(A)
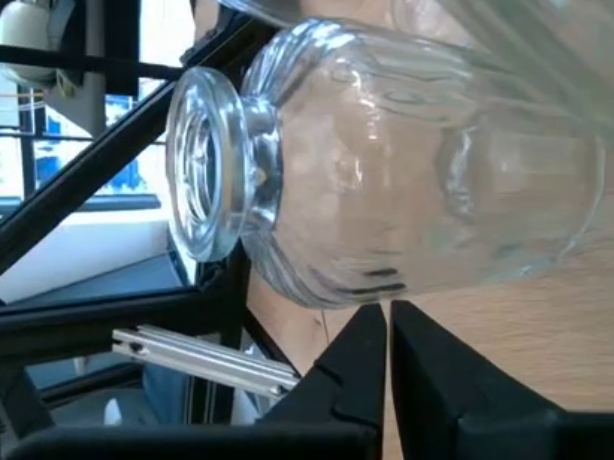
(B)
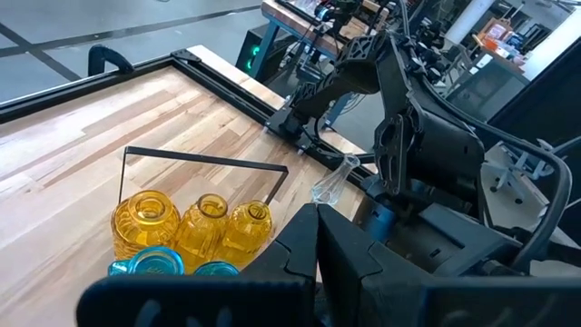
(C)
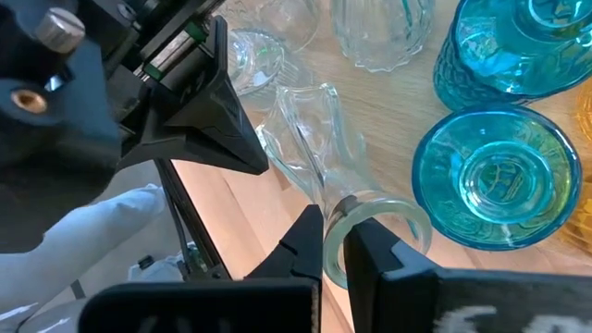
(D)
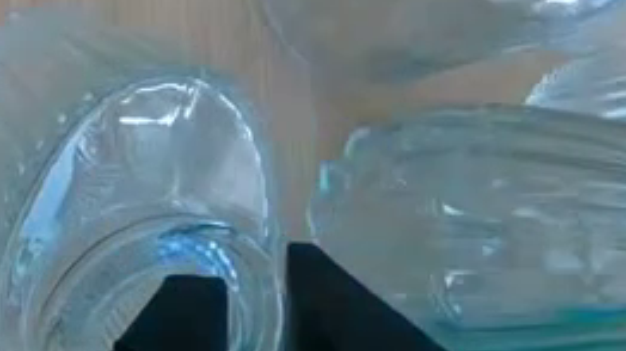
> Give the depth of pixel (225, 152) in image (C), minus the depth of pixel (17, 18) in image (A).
-574 mm
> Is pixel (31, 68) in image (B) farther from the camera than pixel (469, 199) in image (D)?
yes
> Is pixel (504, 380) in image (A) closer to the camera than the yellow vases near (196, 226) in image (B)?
yes
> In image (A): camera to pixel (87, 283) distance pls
3057 mm
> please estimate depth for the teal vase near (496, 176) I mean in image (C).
129 mm
